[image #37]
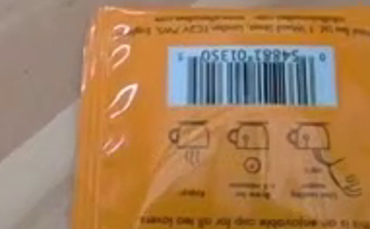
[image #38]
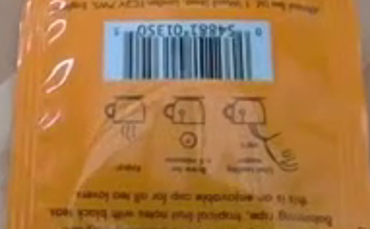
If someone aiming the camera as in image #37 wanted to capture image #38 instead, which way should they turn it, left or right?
right
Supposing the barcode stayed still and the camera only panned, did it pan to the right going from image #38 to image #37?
no
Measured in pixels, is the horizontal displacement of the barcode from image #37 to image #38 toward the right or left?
left
